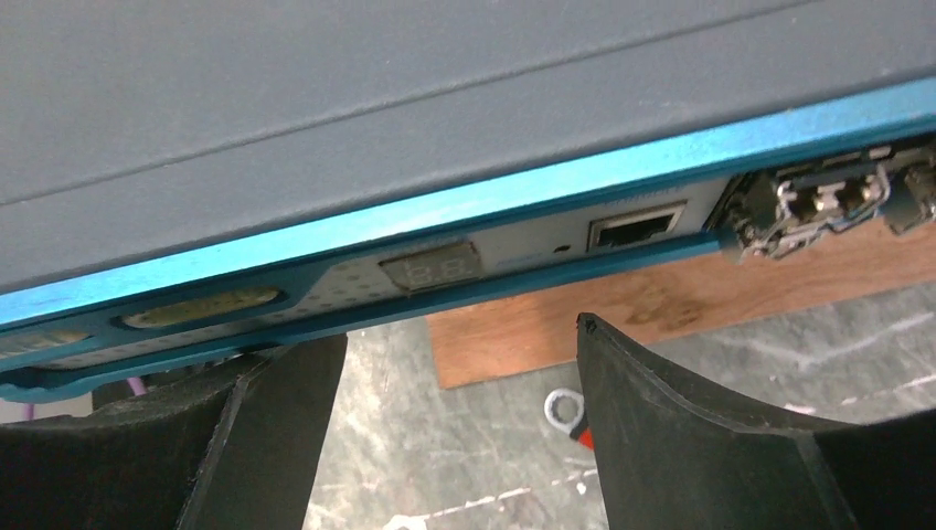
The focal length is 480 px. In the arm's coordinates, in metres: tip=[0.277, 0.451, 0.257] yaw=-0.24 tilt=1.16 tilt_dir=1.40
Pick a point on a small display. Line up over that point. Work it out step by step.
Small display: at (431, 268)
Going straight down, the gripper lands at: (458, 323)
Gap right in the image ≈ 0.008 m (measured parallel to the ground, though from here the point appears left of the landing spot)
Gap up in the image ≈ -0.001 m
Image right, in the arm's axes = (cos(yaw), sin(yaw)) = (cos(-0.24), sin(-0.24)) = (0.971, -0.238)
Image up, in the arm's axes = (-sin(yaw), cos(yaw)) = (0.238, 0.971)
Move = gap right * image right + gap up * image up = 0.008 * (0.971, -0.238) + (-0.001) * (0.238, 0.971) = (0.008, -0.003) m
New position = tip + move = (0.277, 0.451) + (0.008, -0.003) = (0.285, 0.448) m
Length of the move = sqrt(0.008^2 + (-0.003)^2) = 0.009 m
Lined up already (within 0.02 m)? 0.009 < 0.02, so yes
